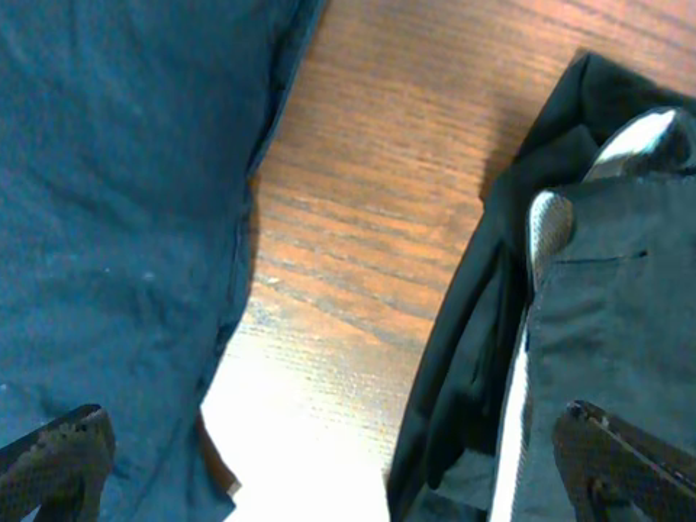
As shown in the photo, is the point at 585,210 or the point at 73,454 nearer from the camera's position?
the point at 73,454

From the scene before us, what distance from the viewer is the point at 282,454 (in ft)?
0.833

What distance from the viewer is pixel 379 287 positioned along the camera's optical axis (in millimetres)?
256

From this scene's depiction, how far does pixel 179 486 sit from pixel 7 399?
0.292 feet

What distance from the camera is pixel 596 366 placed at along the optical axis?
0.255 m

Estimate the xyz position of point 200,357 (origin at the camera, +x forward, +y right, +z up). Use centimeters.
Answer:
(21.5, -6.8, -4.4)

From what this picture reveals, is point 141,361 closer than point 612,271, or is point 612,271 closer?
point 141,361

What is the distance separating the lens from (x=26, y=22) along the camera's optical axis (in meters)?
0.166

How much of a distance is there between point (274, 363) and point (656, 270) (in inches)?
8.33

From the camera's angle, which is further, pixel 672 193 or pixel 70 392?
pixel 672 193

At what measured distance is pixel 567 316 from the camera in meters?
0.250

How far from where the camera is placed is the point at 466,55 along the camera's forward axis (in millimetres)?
257

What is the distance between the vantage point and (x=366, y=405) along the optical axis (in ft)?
0.847

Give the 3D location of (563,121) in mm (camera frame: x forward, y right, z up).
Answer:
(264, 120, 78)

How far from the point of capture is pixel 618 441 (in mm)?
78

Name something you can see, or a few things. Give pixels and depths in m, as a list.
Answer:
- navy garment (44, 218): 0.168 m
- shorts (653, 290): 0.256 m

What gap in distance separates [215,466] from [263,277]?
0.343 feet

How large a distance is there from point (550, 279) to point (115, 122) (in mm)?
216
